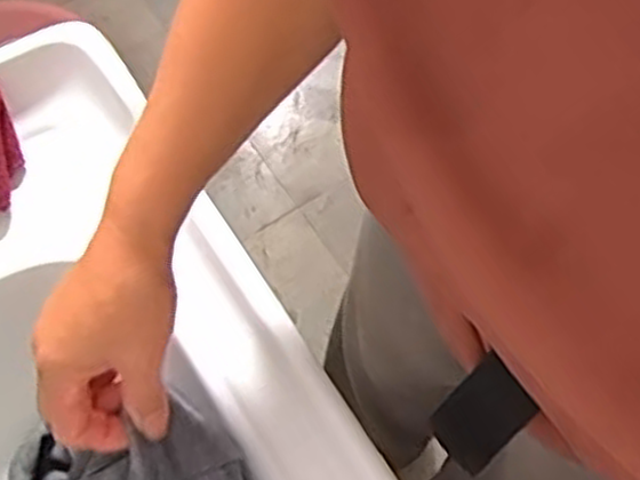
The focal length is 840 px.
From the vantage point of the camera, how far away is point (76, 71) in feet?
1.975

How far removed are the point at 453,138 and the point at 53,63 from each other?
0.432 m

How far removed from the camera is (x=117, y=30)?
160.6cm

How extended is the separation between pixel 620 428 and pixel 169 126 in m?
0.265

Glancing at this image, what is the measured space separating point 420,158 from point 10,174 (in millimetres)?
414

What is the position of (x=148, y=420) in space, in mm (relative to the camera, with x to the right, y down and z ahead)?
(-94, 96, 481)

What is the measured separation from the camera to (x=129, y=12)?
5.275 ft

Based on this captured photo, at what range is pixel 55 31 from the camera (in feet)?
1.936

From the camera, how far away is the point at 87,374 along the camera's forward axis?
0.459 m

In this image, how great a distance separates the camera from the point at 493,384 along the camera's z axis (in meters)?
0.380

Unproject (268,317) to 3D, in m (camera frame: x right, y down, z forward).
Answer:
(-0.032, 0.045, 0.532)

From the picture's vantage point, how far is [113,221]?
0.446 metres

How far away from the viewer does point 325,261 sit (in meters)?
1.409

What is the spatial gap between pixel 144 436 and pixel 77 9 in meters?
1.268

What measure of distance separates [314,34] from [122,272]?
15.6 centimetres

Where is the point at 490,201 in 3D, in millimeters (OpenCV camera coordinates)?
(48, -11, 240)

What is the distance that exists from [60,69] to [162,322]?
0.789 ft

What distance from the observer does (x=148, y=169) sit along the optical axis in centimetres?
43.2
